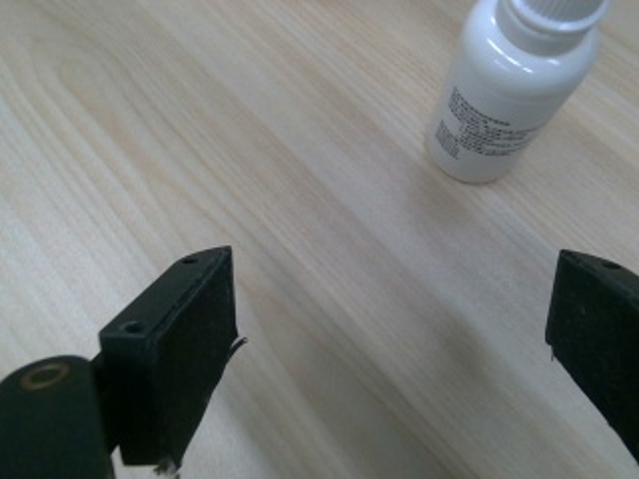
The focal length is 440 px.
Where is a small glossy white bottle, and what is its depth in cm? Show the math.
Pixel: (510, 90)
Opposite edges: (453, 62), (566, 101)
Apparent size = sqrt((566 - 453)**2 + (101 - 62)**2) = 120 px
Actual size ~ 2.8 cm
Distance from the camera = focal length * actual size / apparent size = 440 * 2.8 / 120 = 10.3 cm
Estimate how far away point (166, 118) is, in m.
0.145
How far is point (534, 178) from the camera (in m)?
0.144
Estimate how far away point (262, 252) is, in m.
0.133
